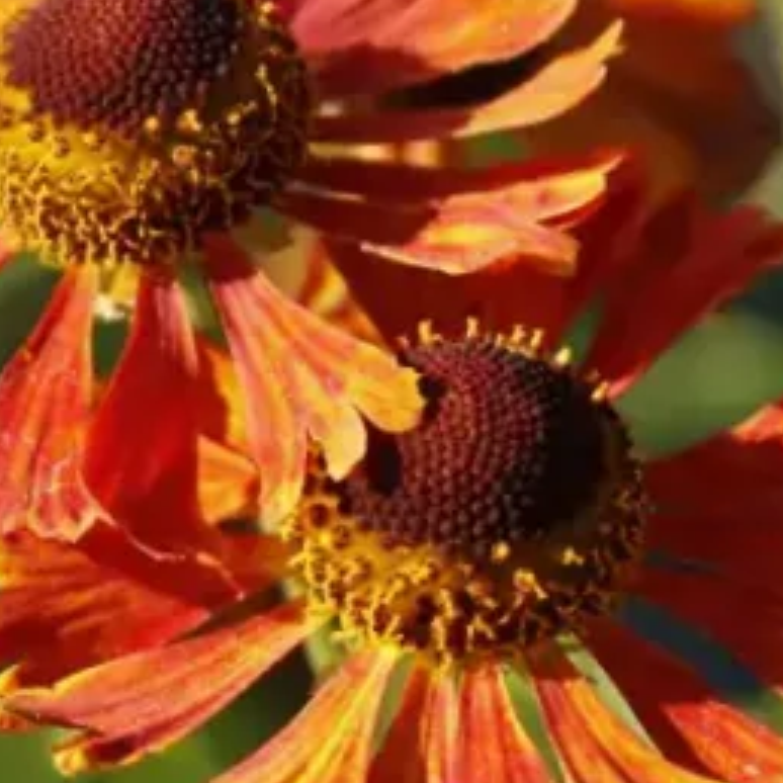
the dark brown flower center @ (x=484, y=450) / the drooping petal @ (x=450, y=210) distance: 2 centimetres
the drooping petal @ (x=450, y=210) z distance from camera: 25 centimetres
